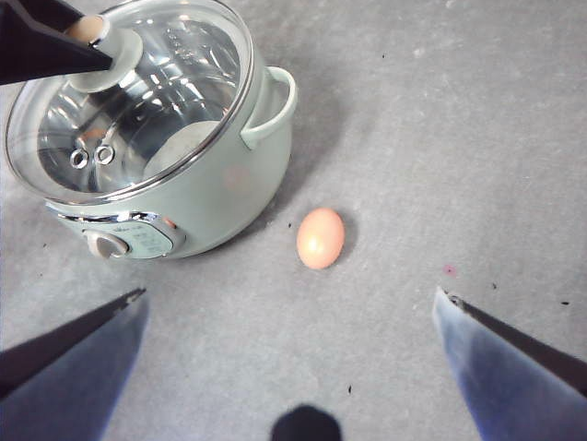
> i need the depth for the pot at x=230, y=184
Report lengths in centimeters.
35.6 centimeters.
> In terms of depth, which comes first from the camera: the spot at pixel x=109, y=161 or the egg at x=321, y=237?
The egg at x=321, y=237.
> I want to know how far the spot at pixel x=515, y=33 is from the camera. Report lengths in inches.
17.7 inches.
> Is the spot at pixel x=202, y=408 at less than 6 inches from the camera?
No.
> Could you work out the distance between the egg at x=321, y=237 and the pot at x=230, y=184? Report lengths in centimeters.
9.2 centimeters.
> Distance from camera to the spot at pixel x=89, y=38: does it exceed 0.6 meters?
No.
